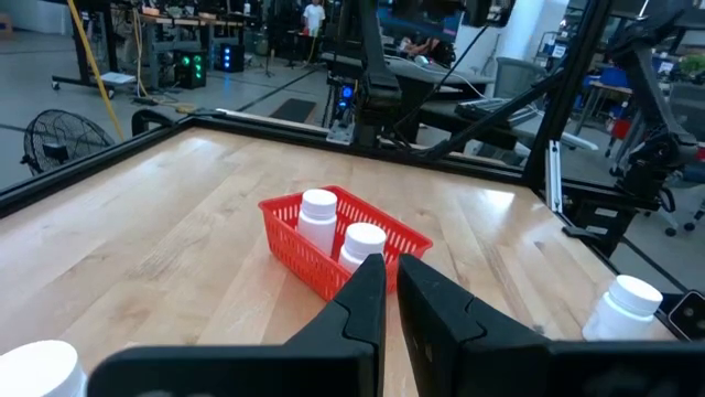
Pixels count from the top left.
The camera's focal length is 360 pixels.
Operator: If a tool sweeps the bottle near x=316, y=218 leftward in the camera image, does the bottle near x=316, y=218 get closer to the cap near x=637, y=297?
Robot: no
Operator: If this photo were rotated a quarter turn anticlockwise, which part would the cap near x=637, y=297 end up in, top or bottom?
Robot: top
